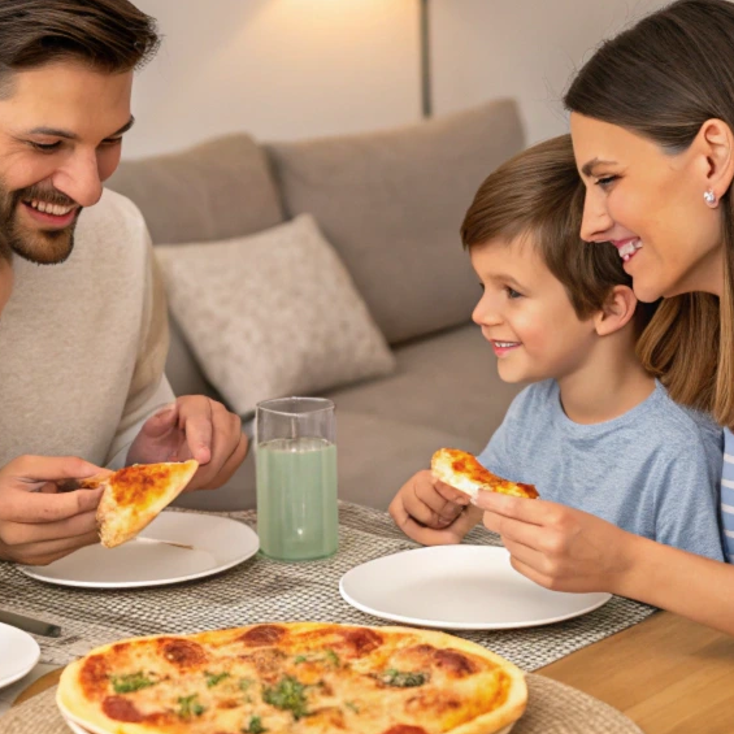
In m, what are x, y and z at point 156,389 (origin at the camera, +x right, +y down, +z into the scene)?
(-0.30, 0.03, 2.48)

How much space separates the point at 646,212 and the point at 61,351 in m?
0.84

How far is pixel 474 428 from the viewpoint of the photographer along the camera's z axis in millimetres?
4050

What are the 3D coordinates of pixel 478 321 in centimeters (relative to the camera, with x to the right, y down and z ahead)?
(14, -6, 228)

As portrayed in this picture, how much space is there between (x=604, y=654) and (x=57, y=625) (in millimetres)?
516

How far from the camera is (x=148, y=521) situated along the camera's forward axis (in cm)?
180

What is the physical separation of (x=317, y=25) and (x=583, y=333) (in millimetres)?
3005

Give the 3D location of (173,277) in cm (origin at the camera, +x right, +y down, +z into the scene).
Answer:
(-43, -20, 393)

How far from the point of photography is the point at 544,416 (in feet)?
7.48

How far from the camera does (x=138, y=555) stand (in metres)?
1.91

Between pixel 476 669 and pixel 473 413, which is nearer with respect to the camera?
pixel 476 669

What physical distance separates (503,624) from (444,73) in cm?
397

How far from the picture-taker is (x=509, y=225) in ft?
7.24

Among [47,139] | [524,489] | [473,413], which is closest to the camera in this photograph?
[524,489]

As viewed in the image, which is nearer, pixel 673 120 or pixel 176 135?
pixel 673 120

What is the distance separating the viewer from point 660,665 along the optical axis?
161 centimetres

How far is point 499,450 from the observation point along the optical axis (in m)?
2.33

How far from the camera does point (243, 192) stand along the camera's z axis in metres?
4.23

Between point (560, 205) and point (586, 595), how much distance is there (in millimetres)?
600

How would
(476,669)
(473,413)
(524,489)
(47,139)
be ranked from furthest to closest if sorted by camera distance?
(473,413) → (47,139) → (524,489) → (476,669)

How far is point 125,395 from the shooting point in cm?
241

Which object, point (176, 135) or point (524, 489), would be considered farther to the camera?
point (176, 135)

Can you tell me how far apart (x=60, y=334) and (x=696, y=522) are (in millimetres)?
858
